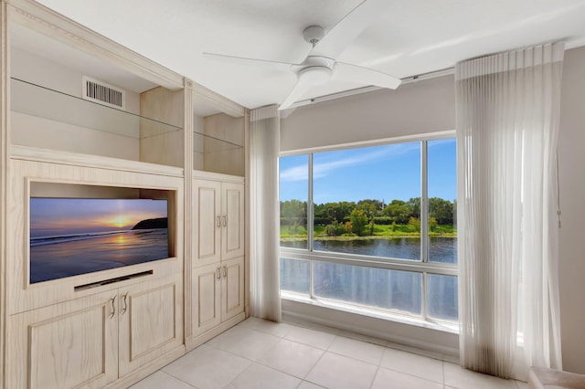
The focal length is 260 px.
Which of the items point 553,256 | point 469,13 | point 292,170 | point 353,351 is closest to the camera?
point 469,13

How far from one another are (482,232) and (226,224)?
98.4 inches

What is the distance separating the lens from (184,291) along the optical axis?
8.12ft

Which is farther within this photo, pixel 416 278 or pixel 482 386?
pixel 416 278

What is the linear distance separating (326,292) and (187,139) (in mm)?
2363

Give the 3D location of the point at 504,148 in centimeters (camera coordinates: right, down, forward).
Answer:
(171, -37, 209)

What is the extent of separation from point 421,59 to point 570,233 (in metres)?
1.79

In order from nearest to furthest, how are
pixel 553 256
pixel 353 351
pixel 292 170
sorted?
pixel 553 256, pixel 353 351, pixel 292 170

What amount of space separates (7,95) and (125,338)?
180 centimetres

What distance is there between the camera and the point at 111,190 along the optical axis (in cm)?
235

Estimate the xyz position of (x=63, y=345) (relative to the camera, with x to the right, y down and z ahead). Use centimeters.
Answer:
(-148, 98, 167)

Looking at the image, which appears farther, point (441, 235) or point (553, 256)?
point (441, 235)

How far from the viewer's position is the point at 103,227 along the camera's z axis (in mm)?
1941

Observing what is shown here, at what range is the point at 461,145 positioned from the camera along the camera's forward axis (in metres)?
2.23

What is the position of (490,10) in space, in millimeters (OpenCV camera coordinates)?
(1220, -1135, 1594)

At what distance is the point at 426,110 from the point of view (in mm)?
2504

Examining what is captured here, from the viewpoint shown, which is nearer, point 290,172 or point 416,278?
point 416,278

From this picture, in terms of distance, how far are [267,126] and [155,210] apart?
1619 millimetres

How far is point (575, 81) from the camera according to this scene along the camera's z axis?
200 cm

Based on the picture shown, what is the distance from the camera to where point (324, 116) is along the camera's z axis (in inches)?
119

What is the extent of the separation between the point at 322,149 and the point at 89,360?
277 cm

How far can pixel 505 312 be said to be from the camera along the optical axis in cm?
207

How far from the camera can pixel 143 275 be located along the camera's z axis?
2154 mm
